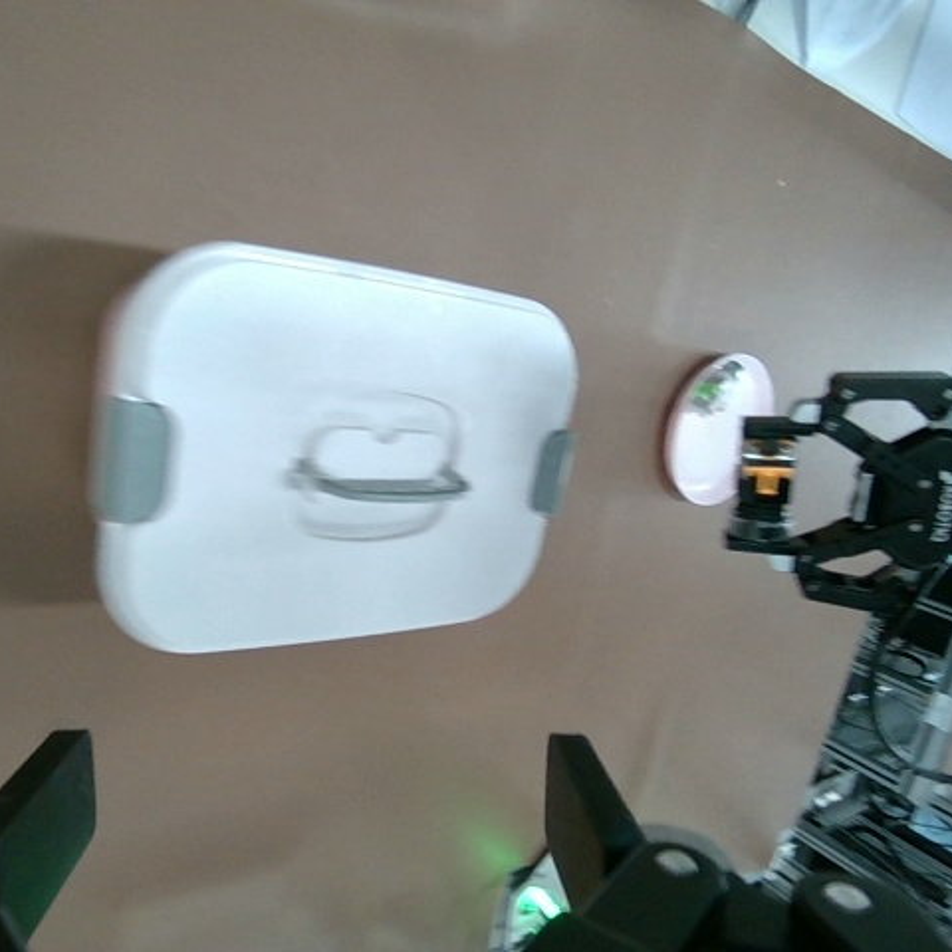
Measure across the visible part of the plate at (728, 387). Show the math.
Actual span ≈ 17.8 cm
Edges: (681, 495), (747, 355)
Apparent span = √((747 − 681)² + (495 − 355)²) = 155 px
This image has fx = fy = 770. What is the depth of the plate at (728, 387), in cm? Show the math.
Depth = focal length × actual span / apparent span = 770 × 17.8 / 155 = 88.4 cm
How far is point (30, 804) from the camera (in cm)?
12.4
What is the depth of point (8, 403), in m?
0.503
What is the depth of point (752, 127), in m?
0.810
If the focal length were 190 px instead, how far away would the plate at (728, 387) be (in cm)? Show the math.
Depth = focal length × actual span / apparent span = 190 × 17.8 / 155 = 21.8 cm
